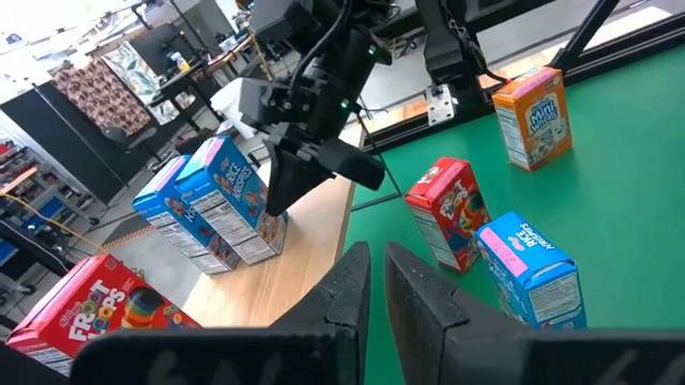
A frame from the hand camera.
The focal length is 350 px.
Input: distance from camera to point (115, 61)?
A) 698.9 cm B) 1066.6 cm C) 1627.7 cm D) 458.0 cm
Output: D
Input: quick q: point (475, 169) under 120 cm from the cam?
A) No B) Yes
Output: B
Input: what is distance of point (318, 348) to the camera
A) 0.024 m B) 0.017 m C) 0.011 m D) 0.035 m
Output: D
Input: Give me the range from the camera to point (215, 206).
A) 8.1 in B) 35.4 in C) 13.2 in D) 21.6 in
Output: C
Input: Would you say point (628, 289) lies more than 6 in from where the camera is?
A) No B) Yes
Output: B
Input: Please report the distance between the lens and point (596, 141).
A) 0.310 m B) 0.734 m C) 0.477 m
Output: C
